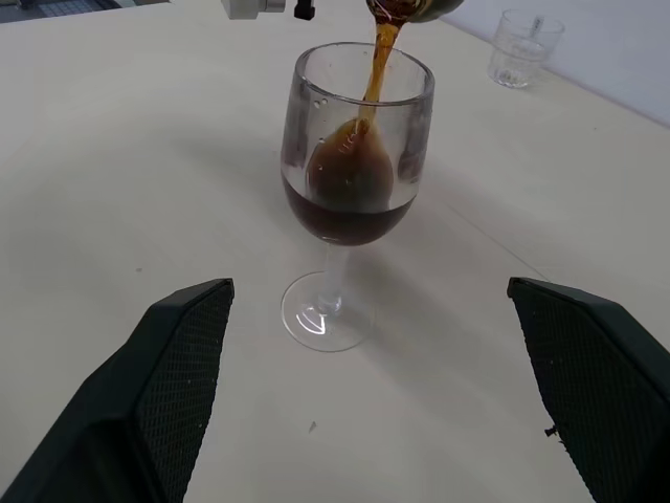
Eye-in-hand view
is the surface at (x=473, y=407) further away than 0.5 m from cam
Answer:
no
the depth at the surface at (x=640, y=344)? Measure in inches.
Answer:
About 2.6 in from the camera.
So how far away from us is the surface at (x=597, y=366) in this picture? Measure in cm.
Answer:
Depth: 7.0 cm.
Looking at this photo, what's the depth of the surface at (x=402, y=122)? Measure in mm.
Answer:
Depth: 167 mm.
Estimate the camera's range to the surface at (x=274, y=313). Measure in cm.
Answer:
The surface at (x=274, y=313) sits about 29.1 cm away.
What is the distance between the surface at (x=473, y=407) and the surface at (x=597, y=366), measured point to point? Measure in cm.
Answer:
It comes to 21.2 cm.
